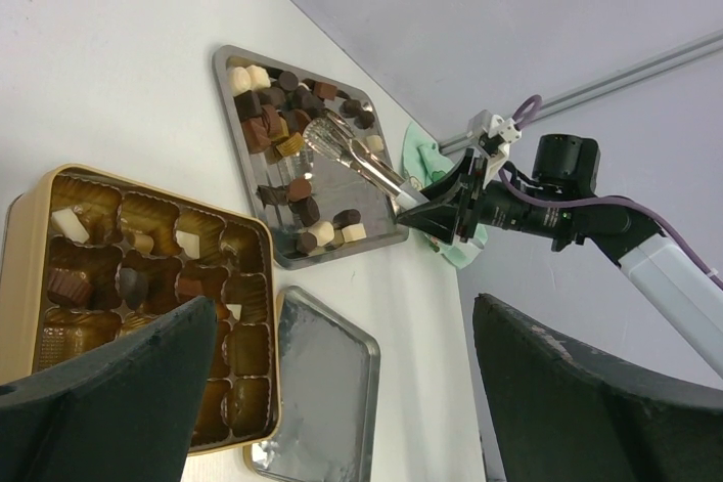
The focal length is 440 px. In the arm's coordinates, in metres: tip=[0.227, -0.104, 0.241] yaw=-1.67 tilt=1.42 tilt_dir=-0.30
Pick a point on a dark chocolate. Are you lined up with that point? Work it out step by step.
Dark chocolate: pixel (132, 283)
Going straight down, the gripper lands at: (48, 374)
Error right in the image ≈ 0.022 m
Error up in the image ≈ 0.058 m
Image right, in the arm's axes = (cos(yaw), sin(yaw)) = (cos(-1.67), sin(-1.67)) = (-0.099, -0.995)
Image up, in the arm's axes = (-sin(yaw), cos(yaw)) = (0.995, -0.099)
Move = error right × image right + error up × image up = 0.022 × (-0.099, -0.995) + 0.058 × (0.995, -0.099) = (0.056, -0.028) m
Target = tip + move = (0.227, -0.104) + (0.056, -0.028) = (0.283, -0.132) m
Distance to move = √(0.056² + (-0.028)²) = 0.063 m
Lined up (within 0.02 m)? 0.063 ≥ 0.02, so no
